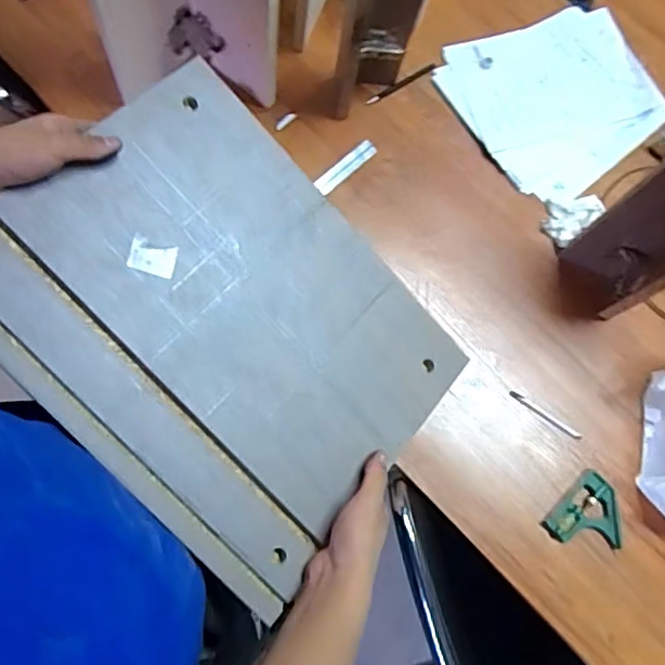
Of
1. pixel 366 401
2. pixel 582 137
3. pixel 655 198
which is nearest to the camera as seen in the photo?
pixel 366 401

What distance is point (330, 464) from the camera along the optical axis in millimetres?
574

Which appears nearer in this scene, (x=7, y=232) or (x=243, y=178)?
(x=7, y=232)

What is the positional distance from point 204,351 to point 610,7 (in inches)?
38.40

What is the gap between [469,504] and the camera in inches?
33.48

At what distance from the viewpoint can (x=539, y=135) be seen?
994 mm

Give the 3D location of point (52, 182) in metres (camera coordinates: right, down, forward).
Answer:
(-0.233, -0.125, 0.501)

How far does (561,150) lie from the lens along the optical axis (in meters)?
0.993

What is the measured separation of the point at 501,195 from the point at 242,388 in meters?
0.601

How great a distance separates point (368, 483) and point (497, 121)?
68.2cm

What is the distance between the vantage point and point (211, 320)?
1.785 ft

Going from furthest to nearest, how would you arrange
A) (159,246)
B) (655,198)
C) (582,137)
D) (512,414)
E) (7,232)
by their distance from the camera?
(582,137), (512,414), (655,198), (159,246), (7,232)

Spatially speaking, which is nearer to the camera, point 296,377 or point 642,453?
point 296,377

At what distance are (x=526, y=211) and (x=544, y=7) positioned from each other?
14.75 inches

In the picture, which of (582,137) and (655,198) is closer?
(655,198)

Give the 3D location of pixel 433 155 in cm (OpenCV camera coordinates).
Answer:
(15.7, -27.6, 97.3)

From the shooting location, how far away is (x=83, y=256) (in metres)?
0.506

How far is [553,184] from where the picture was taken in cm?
98.2

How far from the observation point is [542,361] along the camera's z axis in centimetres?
91.4

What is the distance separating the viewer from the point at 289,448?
22.07 inches

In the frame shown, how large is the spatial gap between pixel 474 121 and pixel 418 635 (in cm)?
104.9

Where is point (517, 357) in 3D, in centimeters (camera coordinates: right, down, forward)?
(26.5, 3.7, 91.1)

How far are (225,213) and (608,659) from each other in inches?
29.11
